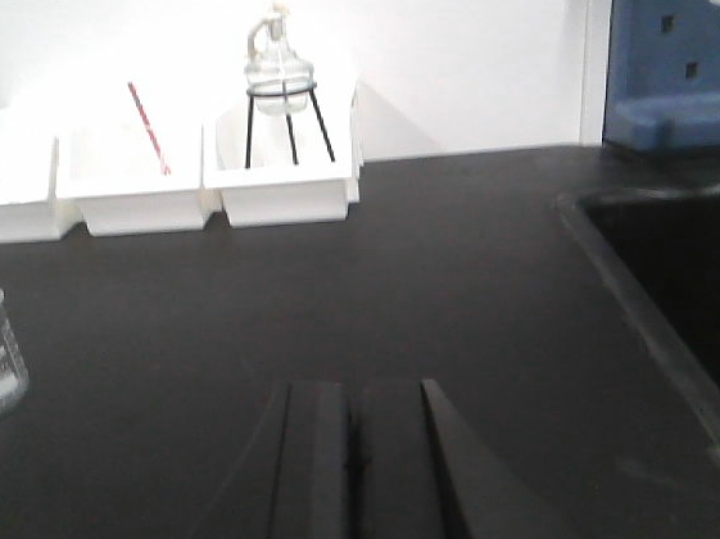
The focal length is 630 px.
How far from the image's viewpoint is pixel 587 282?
1.693 ft

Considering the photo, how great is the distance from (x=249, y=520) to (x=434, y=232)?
56.7 cm

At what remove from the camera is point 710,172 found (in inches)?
27.68

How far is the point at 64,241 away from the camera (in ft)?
2.313

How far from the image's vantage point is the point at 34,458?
387 mm

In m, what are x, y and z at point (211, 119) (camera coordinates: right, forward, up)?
(-0.158, 0.674, 0.159)

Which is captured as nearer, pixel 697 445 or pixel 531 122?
pixel 697 445

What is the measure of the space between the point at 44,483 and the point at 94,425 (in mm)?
50

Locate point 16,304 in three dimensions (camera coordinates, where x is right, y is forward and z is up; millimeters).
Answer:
(-312, 580, -32)

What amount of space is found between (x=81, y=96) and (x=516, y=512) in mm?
909

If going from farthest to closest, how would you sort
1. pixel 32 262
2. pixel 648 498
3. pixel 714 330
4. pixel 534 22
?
pixel 534 22 > pixel 714 330 > pixel 32 262 > pixel 648 498

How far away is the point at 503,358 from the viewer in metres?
0.434

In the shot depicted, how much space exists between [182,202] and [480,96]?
41.2 centimetres

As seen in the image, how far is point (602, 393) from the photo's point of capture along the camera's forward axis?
0.391 metres

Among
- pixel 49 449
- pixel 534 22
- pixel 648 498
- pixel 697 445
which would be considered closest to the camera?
pixel 648 498

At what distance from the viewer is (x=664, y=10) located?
75.1 cm

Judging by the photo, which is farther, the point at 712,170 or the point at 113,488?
the point at 712,170

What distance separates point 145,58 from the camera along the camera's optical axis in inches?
32.70

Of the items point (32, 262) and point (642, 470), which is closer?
point (642, 470)

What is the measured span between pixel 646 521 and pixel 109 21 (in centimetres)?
80.6

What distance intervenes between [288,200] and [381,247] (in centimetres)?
12.8

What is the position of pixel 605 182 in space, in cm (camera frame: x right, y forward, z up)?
(27.2, 71.0, 9.6)

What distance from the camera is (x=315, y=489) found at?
8.4 centimetres
